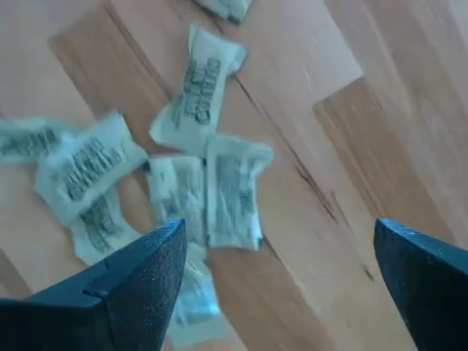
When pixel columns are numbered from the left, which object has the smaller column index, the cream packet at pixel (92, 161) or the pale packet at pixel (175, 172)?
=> the cream packet
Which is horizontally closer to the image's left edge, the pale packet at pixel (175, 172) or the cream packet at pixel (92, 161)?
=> the cream packet
